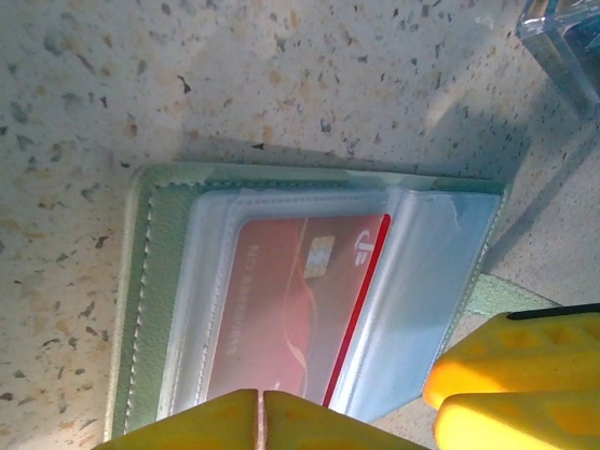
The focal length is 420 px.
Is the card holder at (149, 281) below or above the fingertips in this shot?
Above

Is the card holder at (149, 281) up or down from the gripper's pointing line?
Up

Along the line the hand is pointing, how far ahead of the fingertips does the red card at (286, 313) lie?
2.6 centimeters

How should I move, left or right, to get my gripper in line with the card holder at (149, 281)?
Left

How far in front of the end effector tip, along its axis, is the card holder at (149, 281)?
0.7 centimeters

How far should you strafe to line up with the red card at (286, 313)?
Right: 0.7 centimeters

